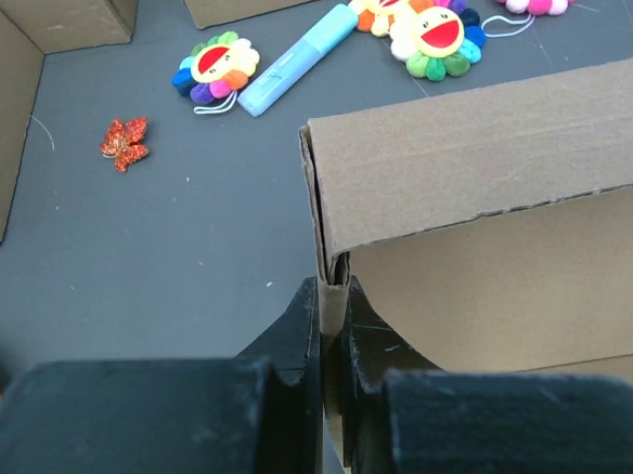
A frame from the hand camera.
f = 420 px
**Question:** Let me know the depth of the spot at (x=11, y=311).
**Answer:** 0.307 m

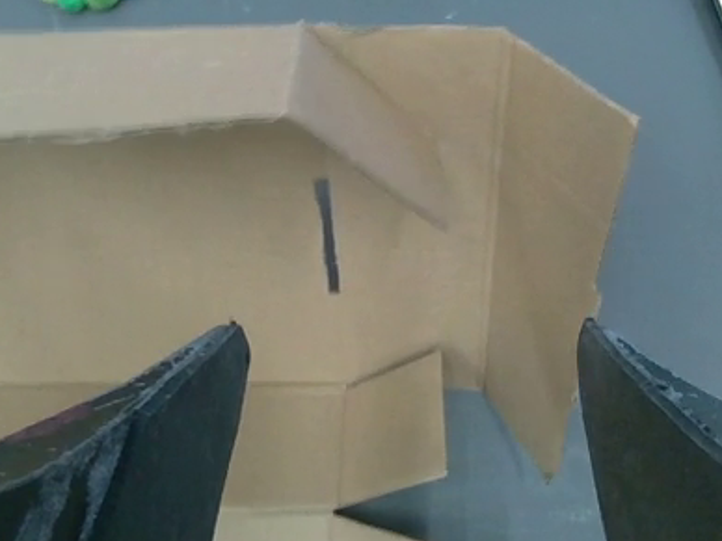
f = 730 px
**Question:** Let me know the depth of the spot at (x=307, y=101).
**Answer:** 0.197 m

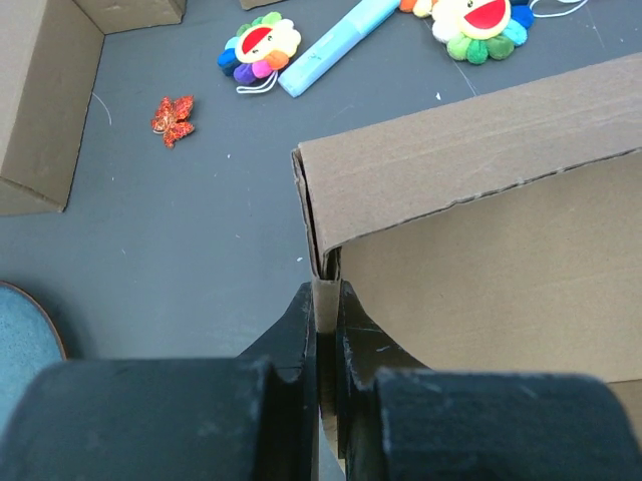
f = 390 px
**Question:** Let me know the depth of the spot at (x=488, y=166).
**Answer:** 0.093 m

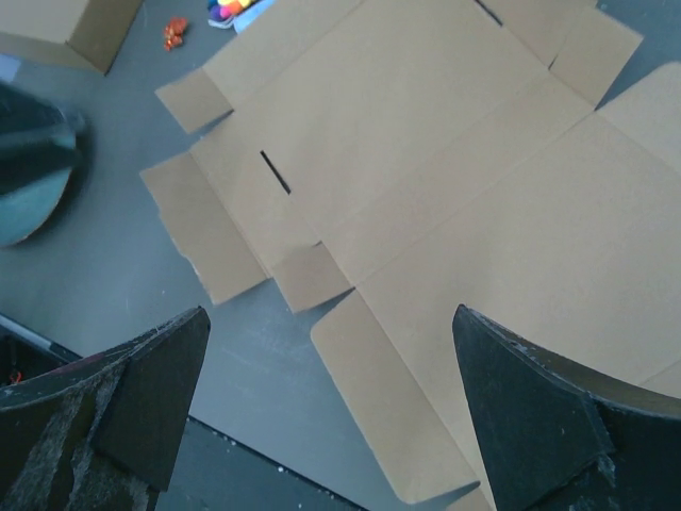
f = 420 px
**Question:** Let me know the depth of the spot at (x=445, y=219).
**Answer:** 0.370 m

